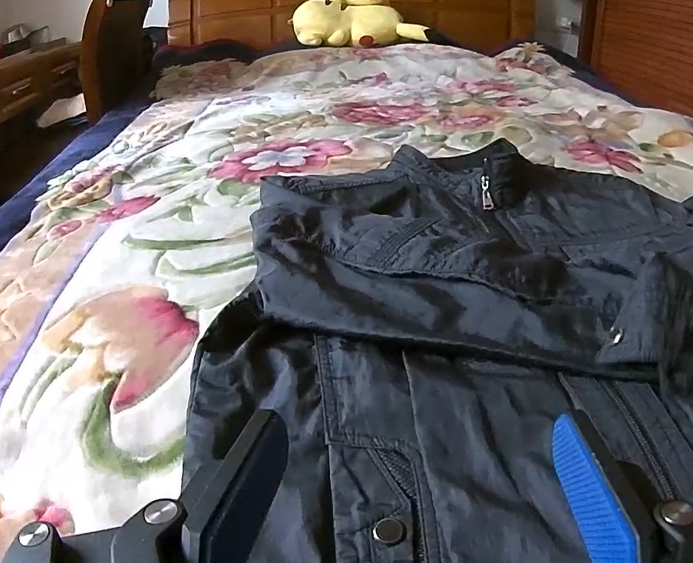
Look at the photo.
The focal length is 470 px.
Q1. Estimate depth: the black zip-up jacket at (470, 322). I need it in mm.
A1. Roughly 333mm

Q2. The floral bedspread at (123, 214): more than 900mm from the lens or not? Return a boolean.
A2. False

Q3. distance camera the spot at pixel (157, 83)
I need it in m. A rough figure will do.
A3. Roughly 1.29m

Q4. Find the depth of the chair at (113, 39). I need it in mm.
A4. Roughly 1060mm

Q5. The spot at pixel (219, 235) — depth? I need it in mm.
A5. Roughly 495mm

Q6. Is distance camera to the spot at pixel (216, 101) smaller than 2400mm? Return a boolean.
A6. True

